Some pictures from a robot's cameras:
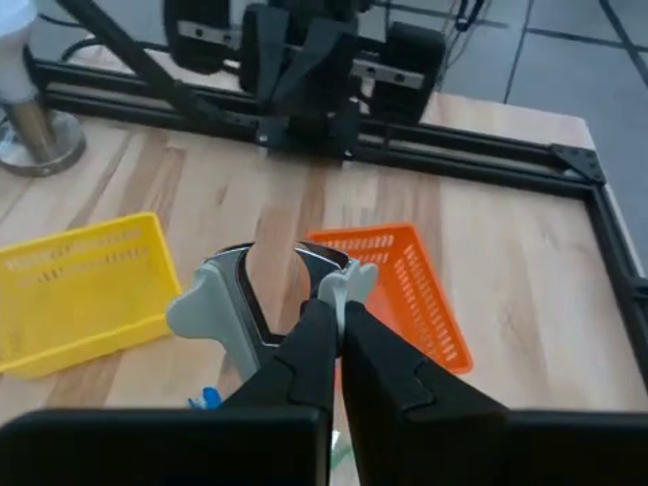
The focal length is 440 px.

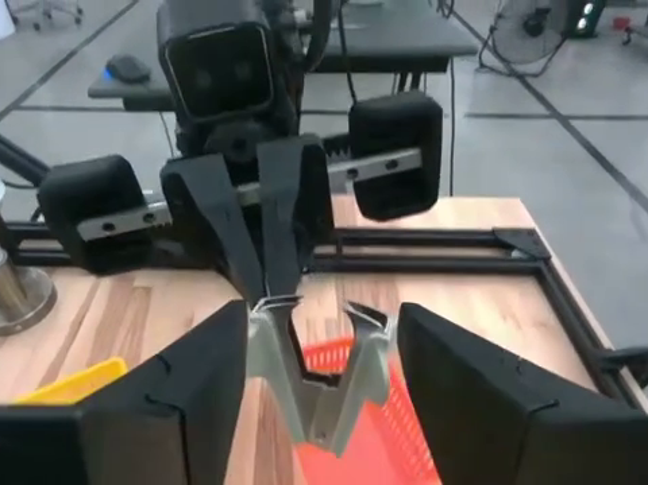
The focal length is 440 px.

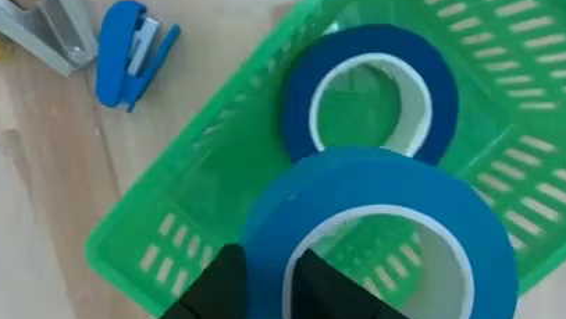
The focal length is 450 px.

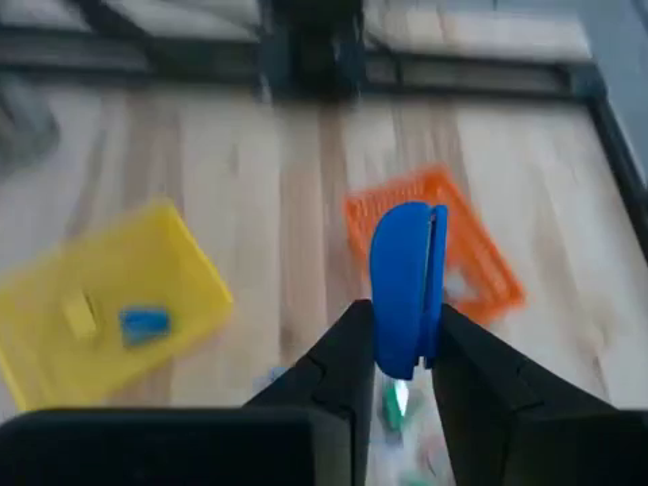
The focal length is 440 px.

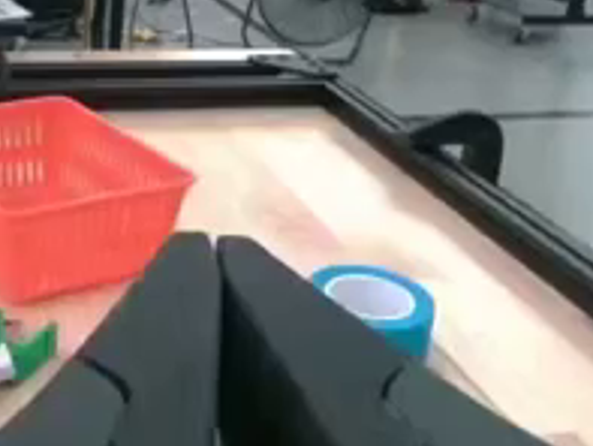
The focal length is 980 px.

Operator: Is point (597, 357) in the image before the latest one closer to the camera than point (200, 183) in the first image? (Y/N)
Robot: Y.
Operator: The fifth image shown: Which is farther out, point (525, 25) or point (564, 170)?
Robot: Point (525, 25).
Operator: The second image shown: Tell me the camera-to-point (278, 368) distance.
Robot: Roughly 138 mm.
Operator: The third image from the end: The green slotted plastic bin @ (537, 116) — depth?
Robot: Roughly 179 mm.
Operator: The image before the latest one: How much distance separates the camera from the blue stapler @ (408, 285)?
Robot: Roughly 93 mm.
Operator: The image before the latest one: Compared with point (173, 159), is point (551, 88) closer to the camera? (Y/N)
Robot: N.
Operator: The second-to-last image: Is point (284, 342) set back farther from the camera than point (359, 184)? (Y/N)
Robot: N.
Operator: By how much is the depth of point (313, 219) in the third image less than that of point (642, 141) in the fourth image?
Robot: 1627 mm.
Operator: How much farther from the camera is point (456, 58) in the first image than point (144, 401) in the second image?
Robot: 2396 mm.
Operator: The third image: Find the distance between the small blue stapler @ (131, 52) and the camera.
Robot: Roughly 162 mm.
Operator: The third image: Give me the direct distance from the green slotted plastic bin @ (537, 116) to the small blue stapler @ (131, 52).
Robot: Roughly 151 mm.
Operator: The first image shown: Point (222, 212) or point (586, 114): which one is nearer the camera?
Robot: Point (222, 212).
